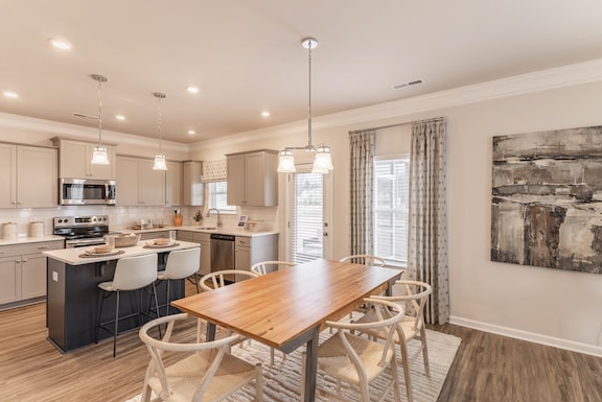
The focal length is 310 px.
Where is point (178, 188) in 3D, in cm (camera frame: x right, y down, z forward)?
(-258, -26, 664)

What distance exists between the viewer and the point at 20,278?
436 cm

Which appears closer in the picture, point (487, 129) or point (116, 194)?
point (487, 129)

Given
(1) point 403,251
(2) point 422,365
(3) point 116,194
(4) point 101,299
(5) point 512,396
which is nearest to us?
(5) point 512,396

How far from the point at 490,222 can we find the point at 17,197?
6.35 meters

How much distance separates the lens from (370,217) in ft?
13.8

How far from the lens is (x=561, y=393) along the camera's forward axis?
2.31 m

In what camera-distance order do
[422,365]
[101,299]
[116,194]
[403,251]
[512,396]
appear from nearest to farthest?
1. [512,396]
2. [422,365]
3. [101,299]
4. [403,251]
5. [116,194]

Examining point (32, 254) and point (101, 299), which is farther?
point (32, 254)

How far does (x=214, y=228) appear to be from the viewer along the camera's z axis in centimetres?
628

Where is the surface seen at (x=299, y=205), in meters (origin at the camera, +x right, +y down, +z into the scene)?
(-0.02, 0.07, 5.09)

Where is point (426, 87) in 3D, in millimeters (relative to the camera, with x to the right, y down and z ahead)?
(1432, -1291, 3498)

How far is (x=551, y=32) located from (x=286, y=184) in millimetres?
3746

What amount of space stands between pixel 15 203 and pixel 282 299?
474cm

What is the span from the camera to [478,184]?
3.46m

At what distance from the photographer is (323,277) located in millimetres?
2757

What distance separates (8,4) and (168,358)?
9.74 feet

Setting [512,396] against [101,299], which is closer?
[512,396]

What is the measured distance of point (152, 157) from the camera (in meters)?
6.34

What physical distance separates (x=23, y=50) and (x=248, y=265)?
142 inches

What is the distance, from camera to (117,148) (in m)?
5.98

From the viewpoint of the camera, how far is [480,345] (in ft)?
10.2

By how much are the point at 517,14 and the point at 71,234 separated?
6187 mm
